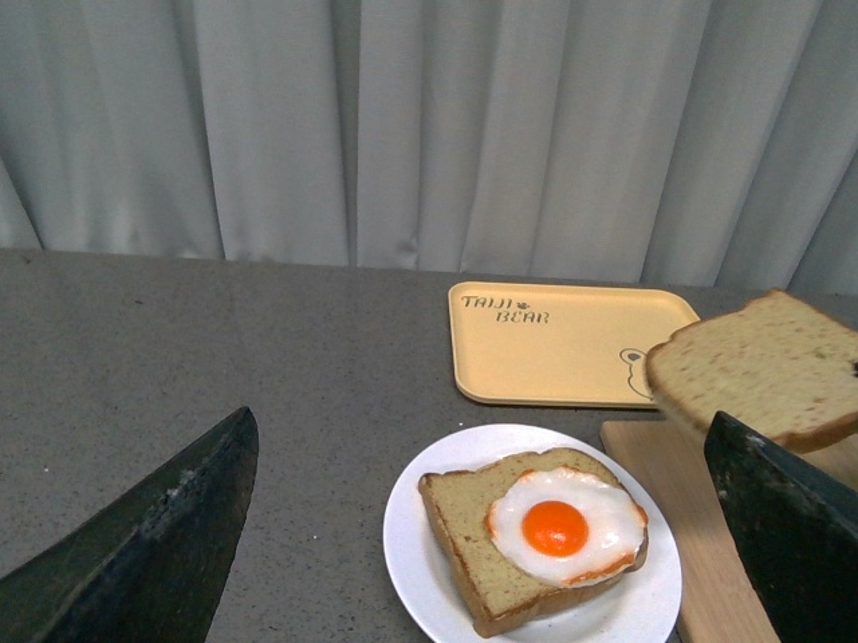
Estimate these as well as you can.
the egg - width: 8.7 centimeters
